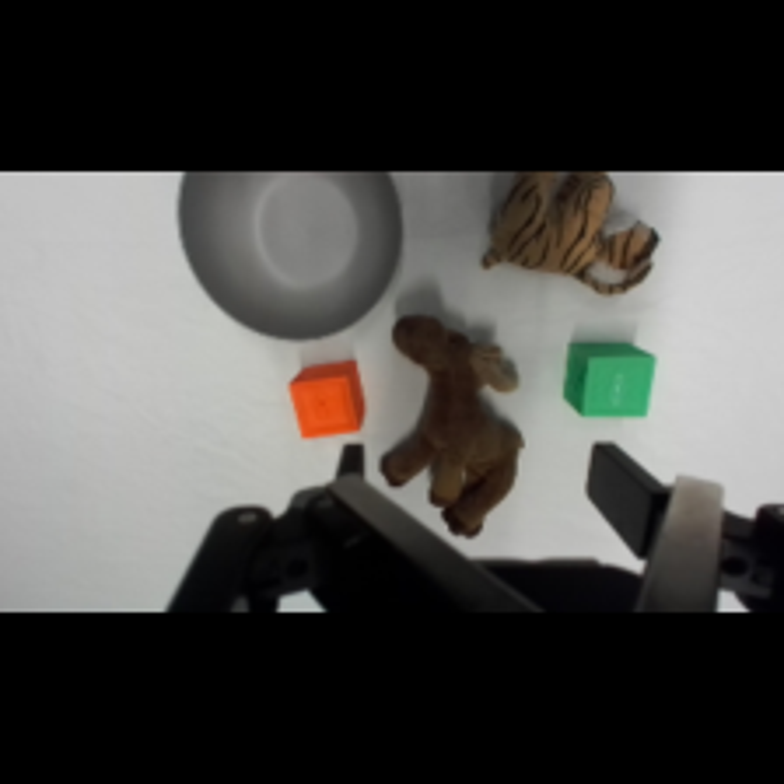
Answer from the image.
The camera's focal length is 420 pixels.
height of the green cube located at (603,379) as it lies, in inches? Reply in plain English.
In this pose, the height of the green cube located at (603,379) is 2.1 inches.
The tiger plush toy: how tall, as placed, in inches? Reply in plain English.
As it sits, the tiger plush toy is 3.0 inches tall.
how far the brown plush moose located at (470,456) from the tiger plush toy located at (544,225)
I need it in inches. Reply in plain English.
A straight line from the brown plush moose located at (470,456) to the tiger plush toy located at (544,225) would be 7.8 inches long.
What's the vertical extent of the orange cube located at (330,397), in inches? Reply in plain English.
In this pose, the height of the orange cube located at (330,397) is 2.0 inches.
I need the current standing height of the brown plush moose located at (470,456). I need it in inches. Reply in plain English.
The brown plush moose located at (470,456) stands 2.6 inches high.
